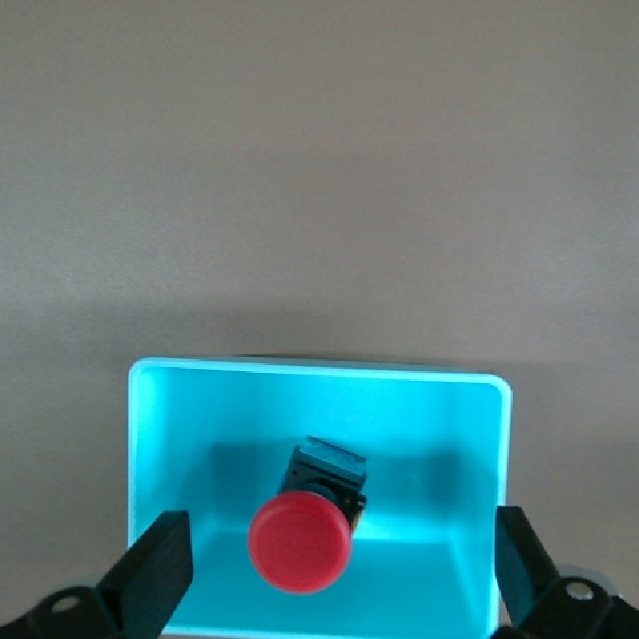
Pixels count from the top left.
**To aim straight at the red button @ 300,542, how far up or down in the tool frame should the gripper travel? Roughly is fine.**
19 mm down

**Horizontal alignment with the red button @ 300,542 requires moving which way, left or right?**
Left

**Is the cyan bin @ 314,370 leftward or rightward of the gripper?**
Left

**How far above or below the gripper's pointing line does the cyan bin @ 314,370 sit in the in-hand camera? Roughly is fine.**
42 mm up

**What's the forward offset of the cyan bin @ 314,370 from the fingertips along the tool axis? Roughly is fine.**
35 mm

